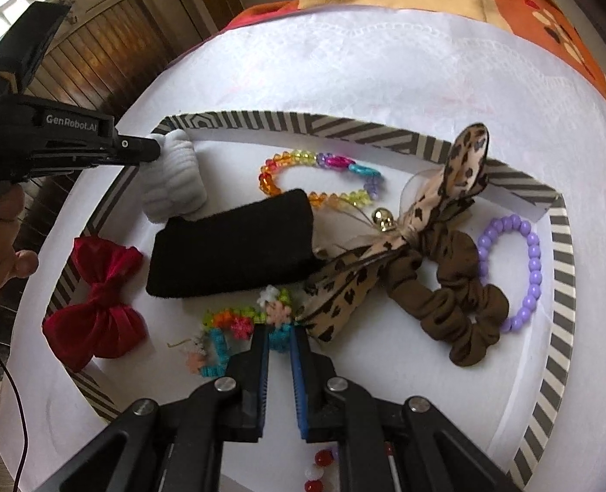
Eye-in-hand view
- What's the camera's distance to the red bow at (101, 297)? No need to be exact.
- 6 in.
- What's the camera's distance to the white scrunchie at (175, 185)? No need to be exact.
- 6 in.
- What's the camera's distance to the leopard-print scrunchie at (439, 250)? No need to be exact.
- 5 in.
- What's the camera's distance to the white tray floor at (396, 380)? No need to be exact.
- 5 in.
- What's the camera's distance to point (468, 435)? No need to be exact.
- 4 in.
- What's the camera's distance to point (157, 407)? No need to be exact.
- 2 in.
